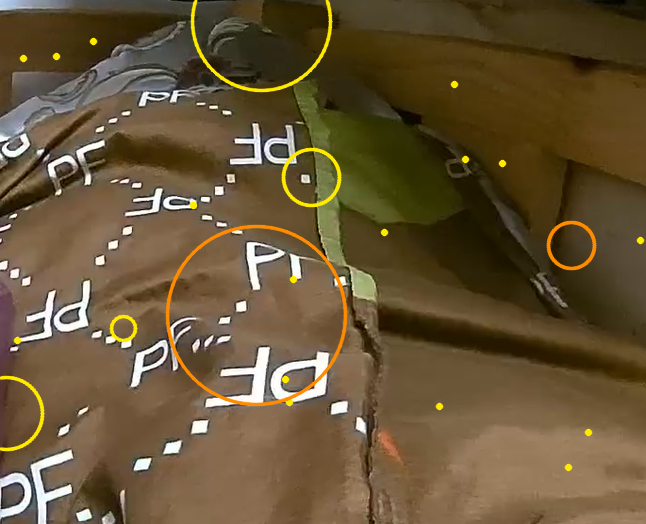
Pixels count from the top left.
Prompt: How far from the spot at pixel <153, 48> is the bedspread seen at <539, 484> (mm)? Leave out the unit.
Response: 390

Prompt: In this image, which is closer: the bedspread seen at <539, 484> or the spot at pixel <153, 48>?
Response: bedspread seen at <539, 484>

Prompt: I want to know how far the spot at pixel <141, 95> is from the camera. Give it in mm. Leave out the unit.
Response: 378

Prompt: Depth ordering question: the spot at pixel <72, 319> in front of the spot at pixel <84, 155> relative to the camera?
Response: yes

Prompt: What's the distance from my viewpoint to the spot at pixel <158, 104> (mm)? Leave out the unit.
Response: 367

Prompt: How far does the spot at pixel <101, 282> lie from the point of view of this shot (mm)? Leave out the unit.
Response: 290

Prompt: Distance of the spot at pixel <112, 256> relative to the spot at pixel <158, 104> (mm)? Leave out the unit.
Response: 109

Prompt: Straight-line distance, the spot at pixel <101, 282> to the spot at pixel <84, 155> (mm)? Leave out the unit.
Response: 88

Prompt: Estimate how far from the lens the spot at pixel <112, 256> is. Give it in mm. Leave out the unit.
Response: 297

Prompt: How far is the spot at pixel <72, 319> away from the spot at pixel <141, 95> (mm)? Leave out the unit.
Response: 152

